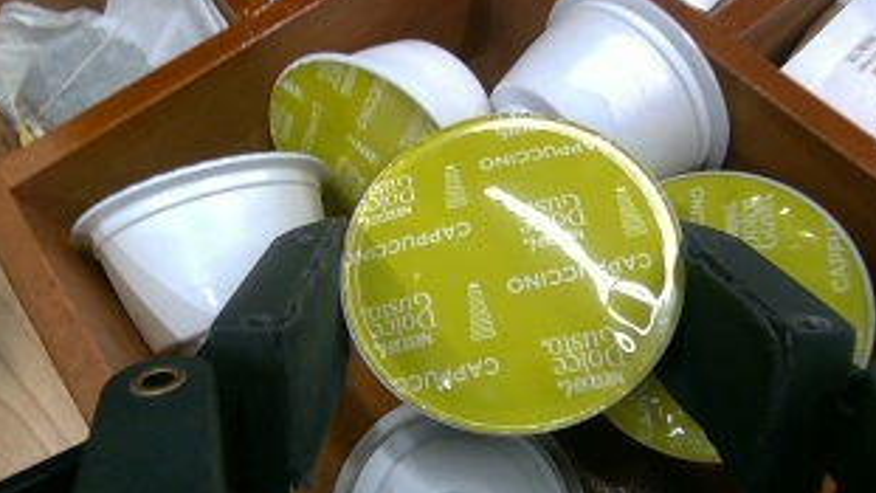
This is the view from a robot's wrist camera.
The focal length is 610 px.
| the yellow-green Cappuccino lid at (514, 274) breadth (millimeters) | 46 |
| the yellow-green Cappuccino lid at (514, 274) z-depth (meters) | 0.083 |
